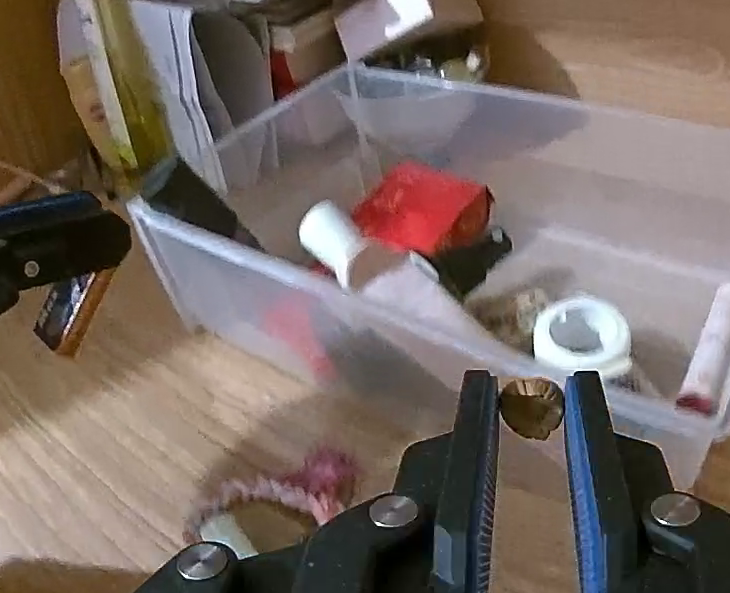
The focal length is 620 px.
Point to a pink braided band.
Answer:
(279, 492)

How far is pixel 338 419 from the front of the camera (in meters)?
0.259

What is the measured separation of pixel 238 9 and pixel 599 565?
1.199 ft

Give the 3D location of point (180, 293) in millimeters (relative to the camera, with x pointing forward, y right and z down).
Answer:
(304, -94, 0)

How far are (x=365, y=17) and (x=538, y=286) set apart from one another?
209mm

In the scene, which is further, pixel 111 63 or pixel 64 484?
pixel 111 63

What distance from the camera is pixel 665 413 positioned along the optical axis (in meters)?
0.141

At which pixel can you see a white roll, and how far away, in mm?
(582, 335), 232 mm

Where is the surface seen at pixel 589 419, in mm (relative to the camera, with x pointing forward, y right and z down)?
(93, 35, 20)

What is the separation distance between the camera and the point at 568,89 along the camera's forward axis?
0.392m

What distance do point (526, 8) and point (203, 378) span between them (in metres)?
0.307

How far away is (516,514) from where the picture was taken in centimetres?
20.7

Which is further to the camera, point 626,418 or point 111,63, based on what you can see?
point 111,63

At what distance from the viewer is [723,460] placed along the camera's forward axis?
19.7 centimetres

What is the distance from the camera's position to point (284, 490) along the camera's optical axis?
229 mm

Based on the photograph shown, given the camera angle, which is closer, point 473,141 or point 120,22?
point 473,141

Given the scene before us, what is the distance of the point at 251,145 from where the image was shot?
0.312m

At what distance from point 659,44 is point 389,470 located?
0.987 feet

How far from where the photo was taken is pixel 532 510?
20.7 centimetres
